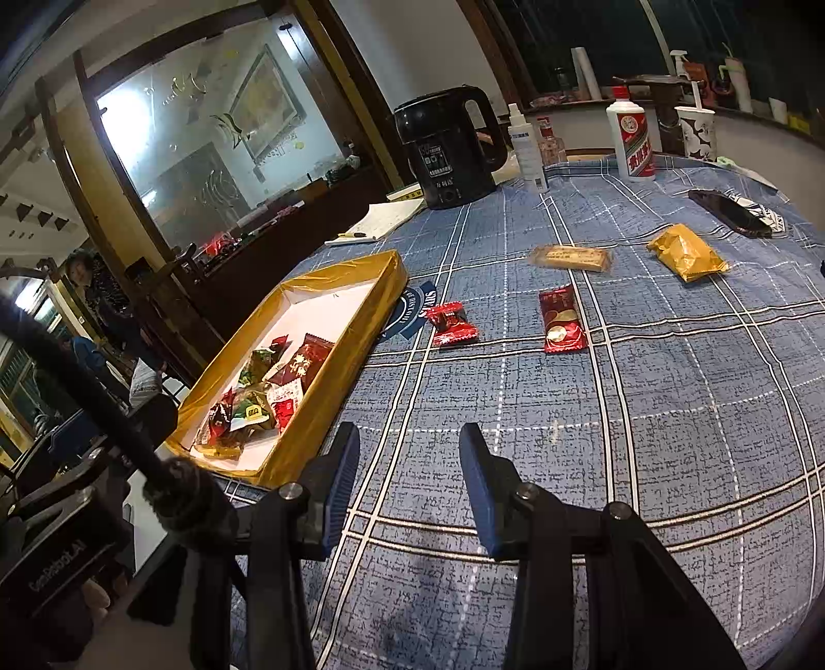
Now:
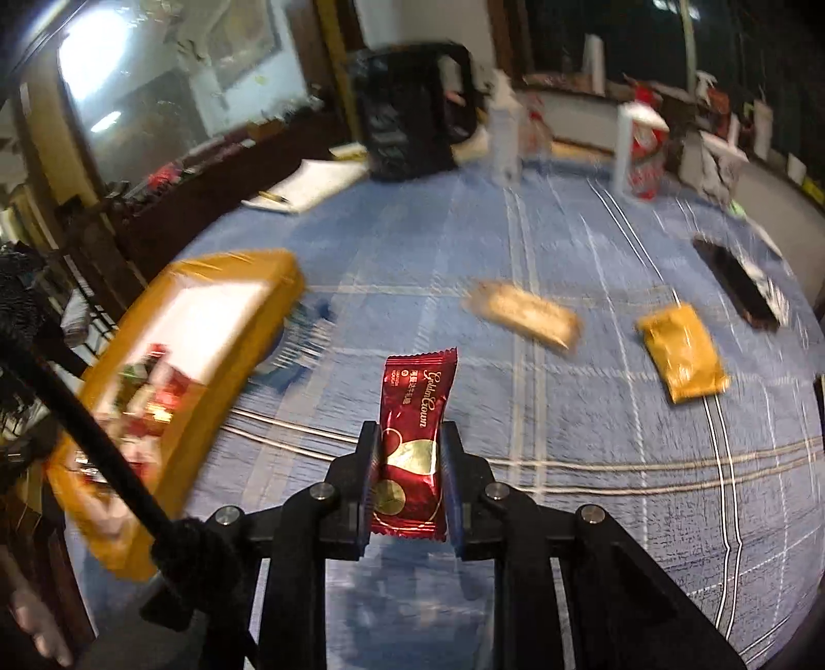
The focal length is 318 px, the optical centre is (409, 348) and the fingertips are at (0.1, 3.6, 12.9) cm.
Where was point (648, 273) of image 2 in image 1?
[653, 220]
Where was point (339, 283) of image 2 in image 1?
[435, 271]
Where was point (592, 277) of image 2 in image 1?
[613, 231]
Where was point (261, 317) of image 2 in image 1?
[384, 295]
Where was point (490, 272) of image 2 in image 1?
[541, 243]
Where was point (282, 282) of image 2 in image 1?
[396, 269]
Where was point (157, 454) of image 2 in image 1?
[298, 392]
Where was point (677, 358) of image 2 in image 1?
[680, 255]
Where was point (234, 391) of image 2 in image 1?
[370, 343]
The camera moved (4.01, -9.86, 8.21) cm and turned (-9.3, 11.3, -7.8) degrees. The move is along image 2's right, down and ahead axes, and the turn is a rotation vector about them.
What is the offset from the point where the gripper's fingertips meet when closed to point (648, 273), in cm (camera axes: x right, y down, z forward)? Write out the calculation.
Match in image 1: (653, 220)
Lens distortion: too large to triangulate
Depth by eye ~ 23.1 cm
Right of the camera ~ 22.7 cm
Down from the camera ~ -7.1 cm
Offset = (right, down, depth) - fingertips = (22.7, -7.1, 23.1) - (0.1, 3.6, 12.9) = (22.6, -10.7, 10.2) cm
Would the fingertips close on that exact spot? no
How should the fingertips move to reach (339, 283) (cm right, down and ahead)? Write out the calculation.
Match in image 1: (435, 271)
Lens distortion: small
Corrected for the turn = (435, 271) rotated by (9.3, -11.3, 7.8) degrees = (386, 214)
Disparity in y = 214 - 283 = -69 px
Pixels from centre = 214 - 348 = -134 px
Depth = (focal length * move down - pixels from centre * move ahead) / disparity = (318 * (-9.86) - (-134) * 8.21) / (-69) = (-3135.48 - (-1100.14)) / (-69) = -2035.34 / (-69) = 29.5 cm
Right of the camera ~ -6.7 cm
Down from the camera ~ -6.2 cm
Offset = (right, down, depth) - fingertips = (-6.7, -6.2, 29.5) - (0.1, 3.6, 12.9) = (-6.8, -9.8, 16.6) cm
Would the fingertips close on that exact spot? no
